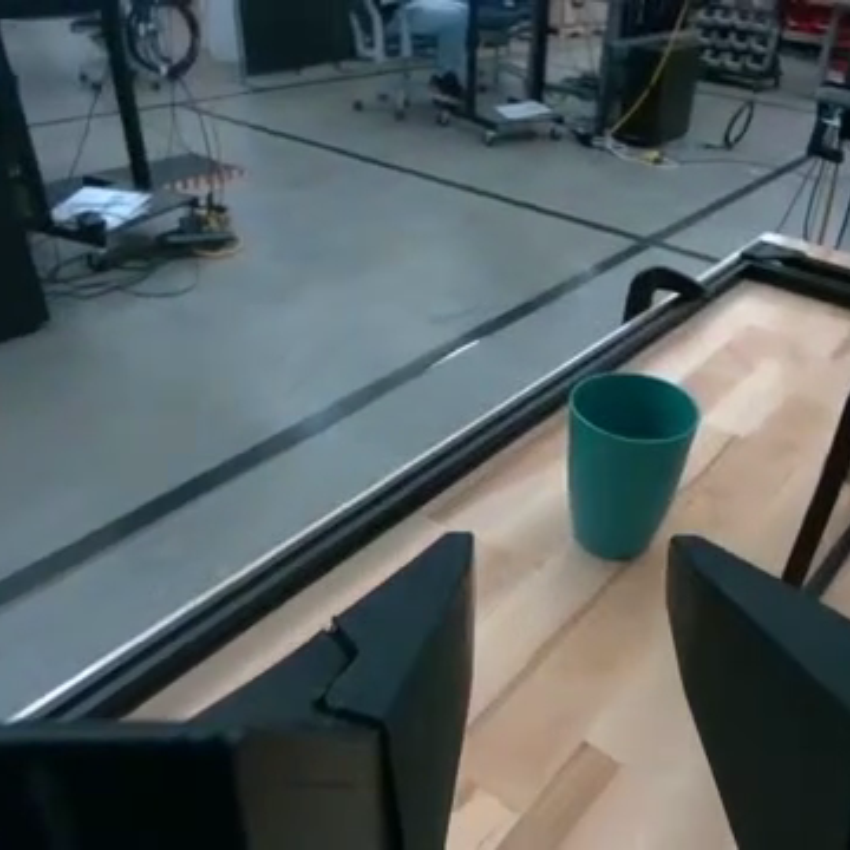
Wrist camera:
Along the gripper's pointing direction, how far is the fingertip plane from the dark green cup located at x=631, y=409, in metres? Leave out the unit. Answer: 0.369
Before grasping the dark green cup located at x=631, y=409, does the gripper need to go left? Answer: no
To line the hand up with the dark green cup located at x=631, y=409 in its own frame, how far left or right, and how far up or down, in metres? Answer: right by 0.069, down by 0.098
